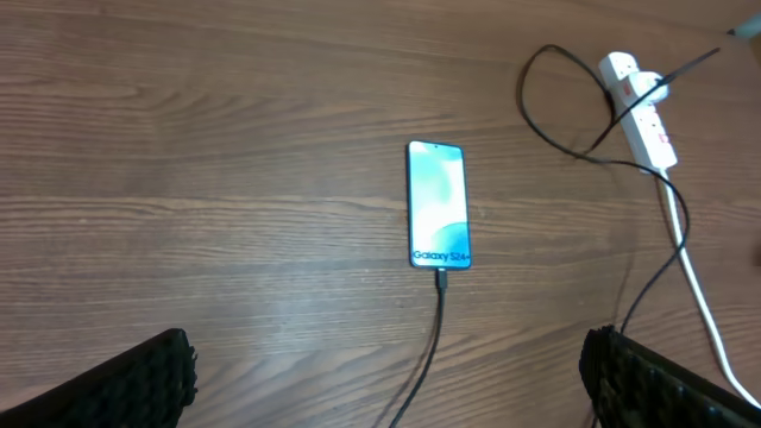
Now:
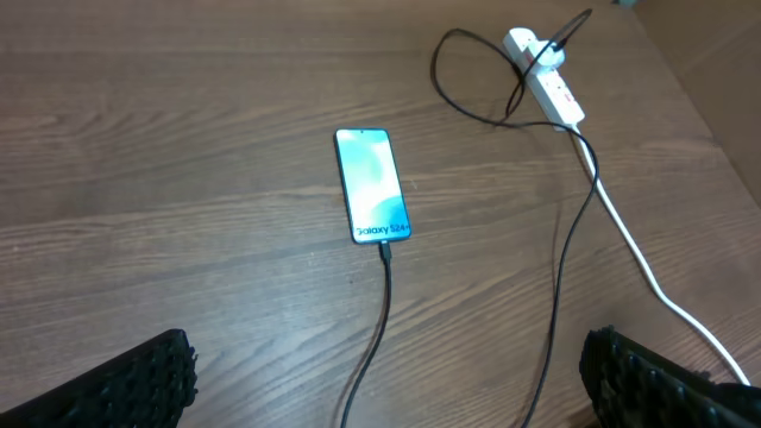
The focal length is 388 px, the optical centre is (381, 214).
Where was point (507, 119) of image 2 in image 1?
[590, 152]
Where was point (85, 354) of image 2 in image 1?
[132, 339]
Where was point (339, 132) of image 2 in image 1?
[412, 143]
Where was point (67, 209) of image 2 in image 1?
[134, 187]
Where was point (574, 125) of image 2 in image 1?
[663, 170]
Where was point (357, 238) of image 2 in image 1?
[414, 261]
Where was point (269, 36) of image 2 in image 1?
[355, 28]
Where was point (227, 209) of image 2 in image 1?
[288, 210]
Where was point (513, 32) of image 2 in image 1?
[612, 56]
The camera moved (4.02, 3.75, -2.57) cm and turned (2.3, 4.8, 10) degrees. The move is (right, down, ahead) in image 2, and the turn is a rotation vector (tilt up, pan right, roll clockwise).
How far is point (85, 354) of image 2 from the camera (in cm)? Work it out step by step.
Same point in image 1: (132, 339)
Lens distortion: small
Without the rotation = (132, 339) rotated by (-2.3, -4.8, -10) degrees = (108, 412)
Shift in y = 412 - 354 = 58 px
Pixels from centre = 412 - 214 = 198 px
Depth = (focal length * move down - pixels from centre * move ahead) / shift = (388 * 3.75 - 198 * (-2.57)) / 58 = (1455 - (-508.86)) / 58 = 1963.86 / 58 = 33.9 cm
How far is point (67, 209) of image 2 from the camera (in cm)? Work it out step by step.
Same point in image 1: (134, 187)
Lens distortion: small
Without the rotation = (134, 187) rotated by (-2.3, -4.8, -10) degrees = (86, 250)
Shift in y = 250 - 209 = 41 px
Pixels from centre = 250 - 214 = 36 px
Depth = (focal length * move down - pixels from centre * move ahead) / shift = (388 * 3.75 - 36 * (-2.57)) / 41 = (1455 - (-92.52)) / 41 = 1547.52 / 41 = 37.7 cm
